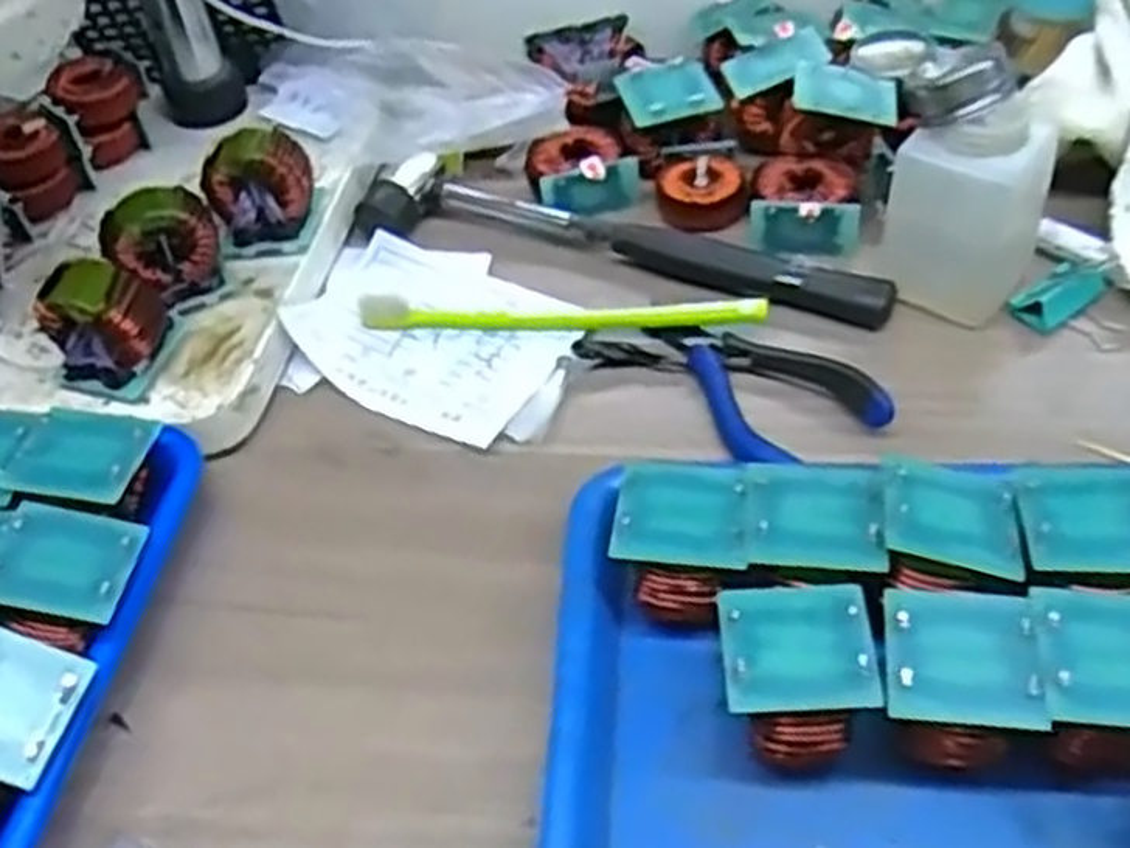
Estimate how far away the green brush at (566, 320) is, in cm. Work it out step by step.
Opposite edges: (359, 312), (767, 317)
Real size across the line of sight ≈ 18.7 cm
Apparent size = √((767 − 359)² + (317 − 312)²) = 408 px
Focal length ≈ 1170 px
Depth = focal length × real size ÷ apparent size = 1170 × 18.7 ÷ 408 = 53.6 cm
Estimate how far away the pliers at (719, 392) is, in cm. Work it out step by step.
Opposite edges: (574, 344), (889, 424)
Real size across the line of sight ≈ 13.9 cm
Apparent size = √((889 − 574)² + (424 − 344)²) = 325 px
Depth = focal length × real size ÷ apparent size = 1170 × 13.9 ÷ 325 = 50.0 cm
